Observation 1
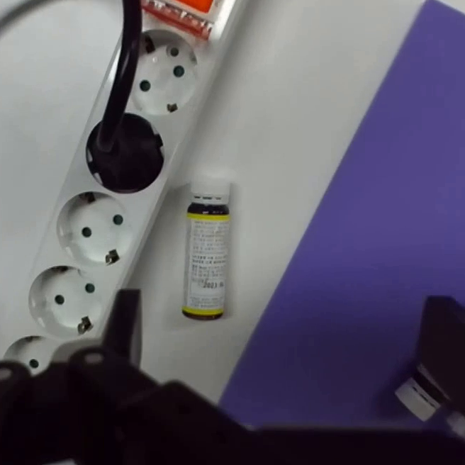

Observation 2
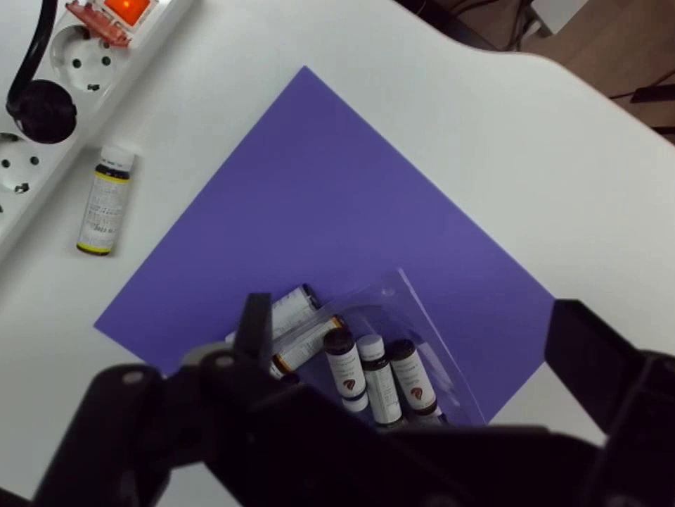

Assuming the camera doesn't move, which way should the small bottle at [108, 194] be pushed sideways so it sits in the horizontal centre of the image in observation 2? Right
